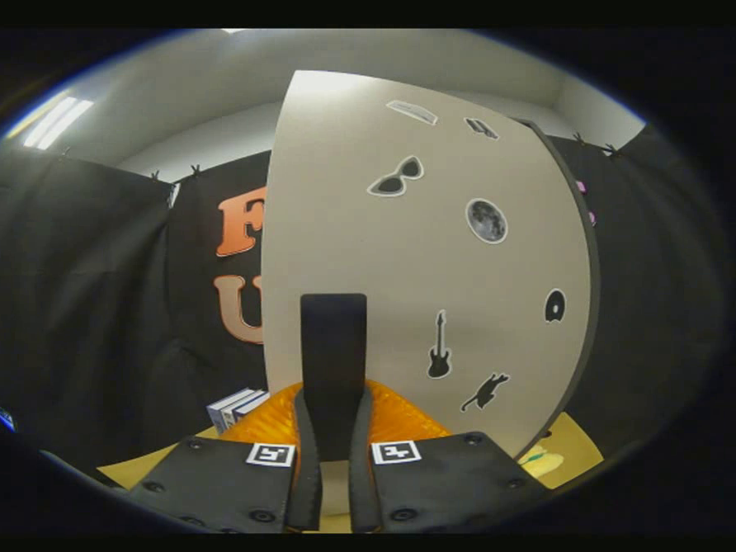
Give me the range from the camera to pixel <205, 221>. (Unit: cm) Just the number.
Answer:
102.0
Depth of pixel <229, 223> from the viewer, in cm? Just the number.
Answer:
99.1
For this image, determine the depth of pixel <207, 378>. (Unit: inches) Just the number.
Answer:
36.4
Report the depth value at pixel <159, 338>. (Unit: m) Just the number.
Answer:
0.882
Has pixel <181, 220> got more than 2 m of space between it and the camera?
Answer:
No
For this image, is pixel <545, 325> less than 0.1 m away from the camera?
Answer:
No
